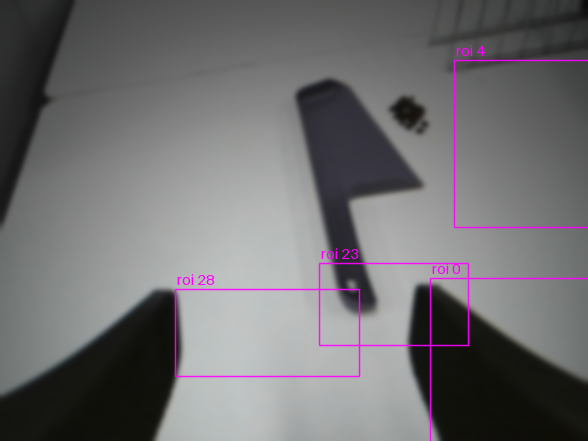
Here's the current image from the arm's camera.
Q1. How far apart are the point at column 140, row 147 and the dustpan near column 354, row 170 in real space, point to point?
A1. 27.0 cm

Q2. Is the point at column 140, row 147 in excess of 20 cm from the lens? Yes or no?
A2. Yes

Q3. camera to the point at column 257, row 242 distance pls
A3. 46.4 cm

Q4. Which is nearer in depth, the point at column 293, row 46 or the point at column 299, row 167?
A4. The point at column 299, row 167

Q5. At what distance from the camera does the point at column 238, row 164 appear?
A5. 54.2 cm

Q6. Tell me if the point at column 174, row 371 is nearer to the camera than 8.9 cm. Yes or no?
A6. No

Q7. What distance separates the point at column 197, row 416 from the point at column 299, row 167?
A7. 28.3 cm

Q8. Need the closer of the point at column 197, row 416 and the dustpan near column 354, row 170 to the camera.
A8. The point at column 197, row 416

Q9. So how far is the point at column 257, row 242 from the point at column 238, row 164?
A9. 12.0 cm

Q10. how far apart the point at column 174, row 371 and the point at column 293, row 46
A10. 65.5 cm

